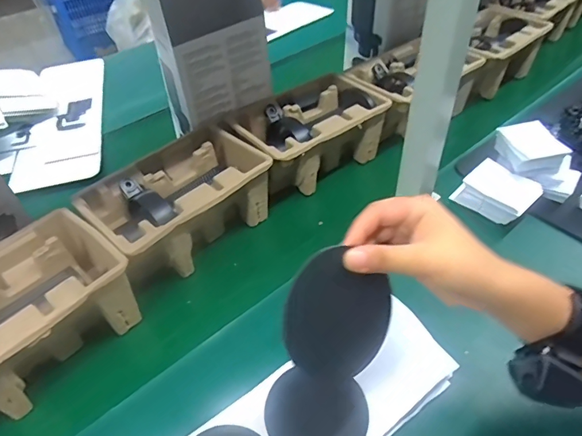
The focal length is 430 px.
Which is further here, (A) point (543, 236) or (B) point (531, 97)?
(B) point (531, 97)

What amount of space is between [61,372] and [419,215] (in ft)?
1.46

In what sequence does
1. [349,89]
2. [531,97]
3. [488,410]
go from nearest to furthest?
[488,410] < [349,89] < [531,97]

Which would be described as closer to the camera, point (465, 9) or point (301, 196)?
point (465, 9)

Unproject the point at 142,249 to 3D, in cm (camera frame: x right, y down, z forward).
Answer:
(-16.4, 3.5, 47.1)

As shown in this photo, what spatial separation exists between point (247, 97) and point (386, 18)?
12.89 inches

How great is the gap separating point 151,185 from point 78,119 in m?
0.39

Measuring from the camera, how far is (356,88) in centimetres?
69.7

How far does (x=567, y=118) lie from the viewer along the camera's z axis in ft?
2.44

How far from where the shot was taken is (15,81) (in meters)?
0.96

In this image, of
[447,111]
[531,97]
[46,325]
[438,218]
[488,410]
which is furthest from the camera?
[531,97]

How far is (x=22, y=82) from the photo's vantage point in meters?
0.97

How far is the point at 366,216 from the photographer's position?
0.31m

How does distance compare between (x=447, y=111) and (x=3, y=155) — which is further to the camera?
(x=3, y=155)

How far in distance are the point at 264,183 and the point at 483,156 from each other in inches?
13.73

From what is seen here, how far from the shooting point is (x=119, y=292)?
47.2 centimetres

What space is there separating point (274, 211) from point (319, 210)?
83 mm

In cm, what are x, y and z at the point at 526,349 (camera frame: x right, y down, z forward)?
(18.6, 10.4, 33.9)

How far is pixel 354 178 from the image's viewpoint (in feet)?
2.39

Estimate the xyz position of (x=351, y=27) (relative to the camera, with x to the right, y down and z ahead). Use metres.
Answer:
(0.122, -0.385, 0.867)

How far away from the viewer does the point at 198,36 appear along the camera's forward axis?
0.58 metres

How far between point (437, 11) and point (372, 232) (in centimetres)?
27.3

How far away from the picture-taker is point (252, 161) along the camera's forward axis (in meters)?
0.59
